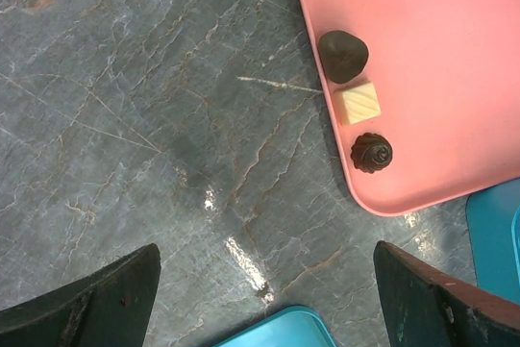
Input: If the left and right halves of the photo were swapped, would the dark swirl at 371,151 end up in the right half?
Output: No
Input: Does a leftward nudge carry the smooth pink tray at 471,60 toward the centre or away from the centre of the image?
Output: Toward the centre
